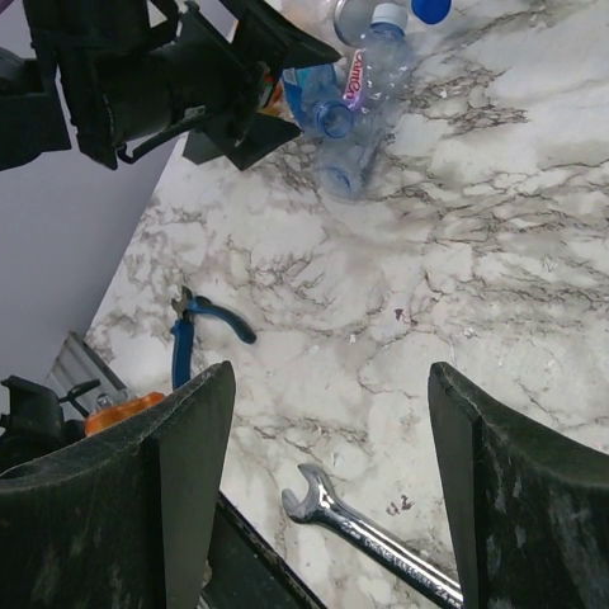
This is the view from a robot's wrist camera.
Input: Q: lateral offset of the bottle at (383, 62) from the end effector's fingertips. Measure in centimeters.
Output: 3.9 cm to the right
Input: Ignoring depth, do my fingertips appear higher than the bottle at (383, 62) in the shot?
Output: no
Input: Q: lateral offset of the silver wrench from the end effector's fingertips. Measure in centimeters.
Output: 1.2 cm to the left
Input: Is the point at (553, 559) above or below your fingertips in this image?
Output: below
